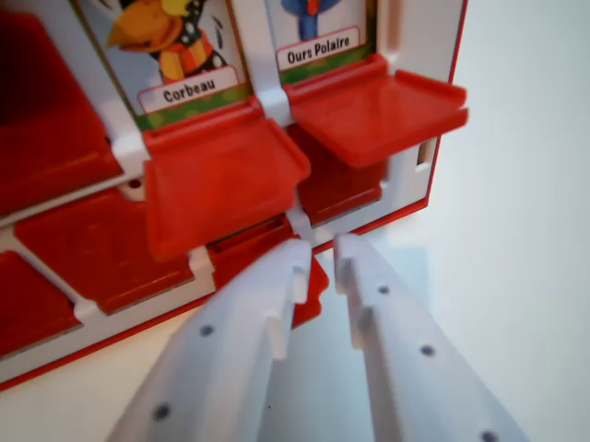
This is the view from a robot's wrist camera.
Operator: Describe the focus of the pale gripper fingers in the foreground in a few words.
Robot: Blurry and out of focus.
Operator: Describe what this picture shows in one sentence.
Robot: A pale gripper with two fingers is in front of a red and white game board with flip panels and cartoon animal cards, on a light surface.
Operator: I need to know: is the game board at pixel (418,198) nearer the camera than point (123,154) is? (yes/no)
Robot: no
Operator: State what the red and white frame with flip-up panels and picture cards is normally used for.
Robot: It is normally used for playing a guessing game in which picture cards are shown or hidden by flipping the panels.
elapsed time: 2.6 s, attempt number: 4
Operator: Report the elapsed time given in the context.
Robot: 2.6 s
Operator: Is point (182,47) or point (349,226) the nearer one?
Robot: point (182,47)
